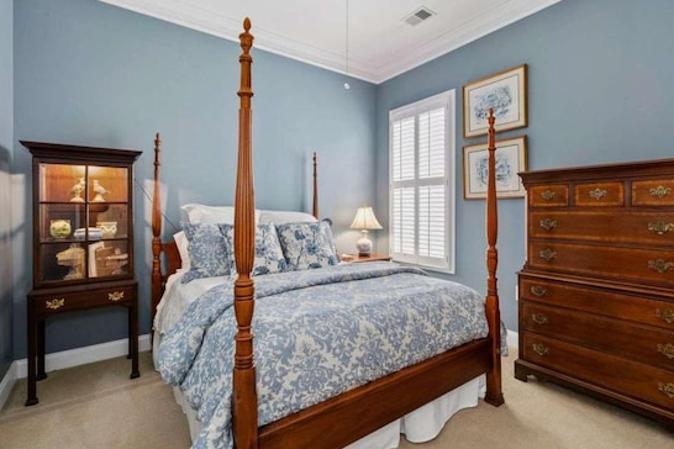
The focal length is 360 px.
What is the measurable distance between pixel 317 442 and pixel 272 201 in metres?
2.68

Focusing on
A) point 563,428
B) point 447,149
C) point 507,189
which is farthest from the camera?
point 447,149

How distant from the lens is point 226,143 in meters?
3.54

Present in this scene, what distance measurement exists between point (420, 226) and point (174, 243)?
250cm

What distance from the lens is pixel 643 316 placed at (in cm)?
192

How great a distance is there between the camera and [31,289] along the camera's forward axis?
8.88ft

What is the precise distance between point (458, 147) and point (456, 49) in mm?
1015

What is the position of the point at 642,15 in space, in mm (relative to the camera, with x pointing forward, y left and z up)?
(2280, -2107, 1443)

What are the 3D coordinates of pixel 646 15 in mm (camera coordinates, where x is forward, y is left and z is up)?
(2262, -2118, 1433)

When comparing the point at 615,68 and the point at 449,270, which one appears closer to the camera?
the point at 615,68

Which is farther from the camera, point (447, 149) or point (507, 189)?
point (447, 149)

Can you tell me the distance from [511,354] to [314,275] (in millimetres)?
1986

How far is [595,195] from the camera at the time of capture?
211 cm

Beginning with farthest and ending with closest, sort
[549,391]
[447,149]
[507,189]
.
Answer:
[447,149]
[507,189]
[549,391]

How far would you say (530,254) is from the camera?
249 centimetres

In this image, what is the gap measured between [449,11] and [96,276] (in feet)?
11.9

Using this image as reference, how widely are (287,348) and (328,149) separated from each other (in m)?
3.12

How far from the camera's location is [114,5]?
3011 mm

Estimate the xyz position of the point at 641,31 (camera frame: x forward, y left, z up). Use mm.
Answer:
(2291, -2106, 1337)

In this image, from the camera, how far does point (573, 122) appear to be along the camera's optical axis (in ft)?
8.79

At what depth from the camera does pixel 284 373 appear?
142 cm

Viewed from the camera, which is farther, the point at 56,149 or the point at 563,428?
the point at 56,149

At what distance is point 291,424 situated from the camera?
1424 mm
